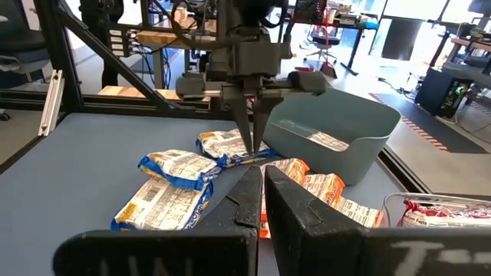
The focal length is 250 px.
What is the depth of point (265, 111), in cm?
30.7
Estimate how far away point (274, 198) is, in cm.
8.4
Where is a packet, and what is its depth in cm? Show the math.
Position in the image: (189, 171)
Opposite edges: (147, 154), (211, 180)
Size in the image = sqrt((211 - 147)**2 + (180 - 154)**2) = 69 px
Physical size ~ 10.7 cm
Depth = focal length * physical size / size in the image = 250 * 10.7 / 69 = 38.8 cm
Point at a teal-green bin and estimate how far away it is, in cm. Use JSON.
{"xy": [336, 113], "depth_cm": 58.5}
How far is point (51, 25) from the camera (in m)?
0.527
